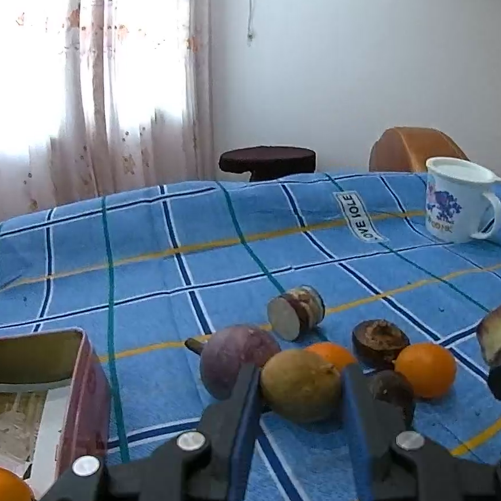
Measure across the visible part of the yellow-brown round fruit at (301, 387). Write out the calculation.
Real size ≈ 2.5 cm
Edge pixels: (301, 348), (301, 424)
Apparent size = 424 - 348 = 76 px
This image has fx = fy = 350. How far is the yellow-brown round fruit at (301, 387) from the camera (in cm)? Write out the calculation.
Depth = focal length · real size / apparent size = 350 · 2.5 / 76 = 11.5 cm
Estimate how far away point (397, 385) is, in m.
0.18
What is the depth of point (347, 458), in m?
0.17
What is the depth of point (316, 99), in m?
2.26
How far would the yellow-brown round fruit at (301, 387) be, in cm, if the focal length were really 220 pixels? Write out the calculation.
Depth = focal length · real size / apparent size = 220 · 2.5 / 76 = 7.2 cm
